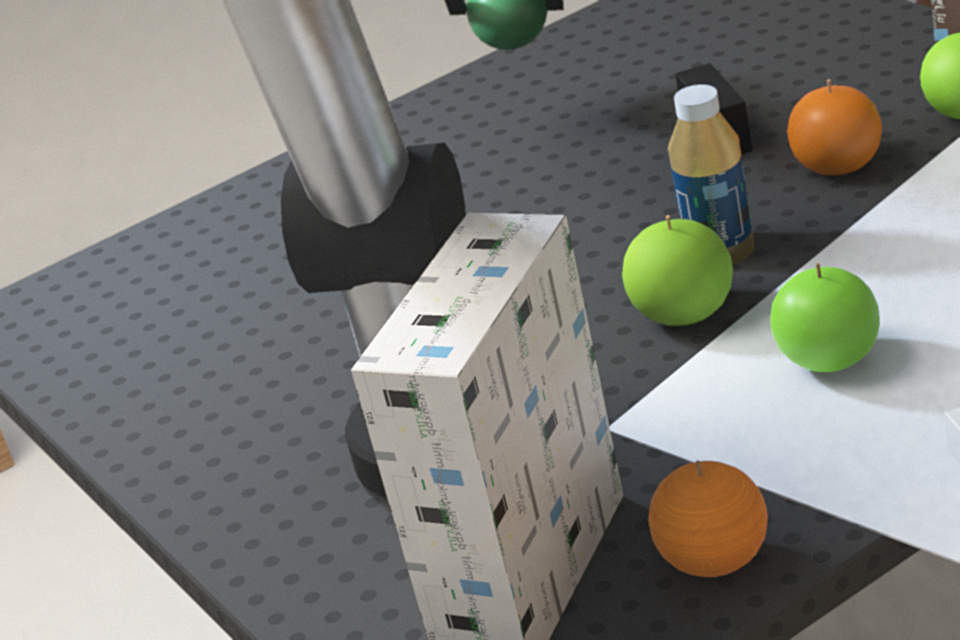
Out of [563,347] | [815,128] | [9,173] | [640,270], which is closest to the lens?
[563,347]

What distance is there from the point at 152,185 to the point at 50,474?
78.1 centimetres

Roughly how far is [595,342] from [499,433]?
0.338 metres

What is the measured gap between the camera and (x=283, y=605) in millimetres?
1178

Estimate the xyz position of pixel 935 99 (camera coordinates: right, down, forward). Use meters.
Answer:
(0.351, -0.170, 1.491)

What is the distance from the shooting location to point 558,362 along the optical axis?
3.595ft

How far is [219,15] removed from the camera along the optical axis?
12.205ft

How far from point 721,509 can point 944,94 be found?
533 mm

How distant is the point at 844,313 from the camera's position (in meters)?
1.225

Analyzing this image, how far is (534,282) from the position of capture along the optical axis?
105.9 centimetres

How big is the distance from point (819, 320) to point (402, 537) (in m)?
0.328

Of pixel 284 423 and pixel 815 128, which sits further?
pixel 815 128

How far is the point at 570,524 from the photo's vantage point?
1.124m

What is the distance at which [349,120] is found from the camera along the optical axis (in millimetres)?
1087

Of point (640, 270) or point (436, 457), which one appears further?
point (640, 270)

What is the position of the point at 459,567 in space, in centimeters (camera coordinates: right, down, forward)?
(-1.1, 13.5, 105.7)

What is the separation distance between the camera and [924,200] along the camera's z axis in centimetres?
142.2
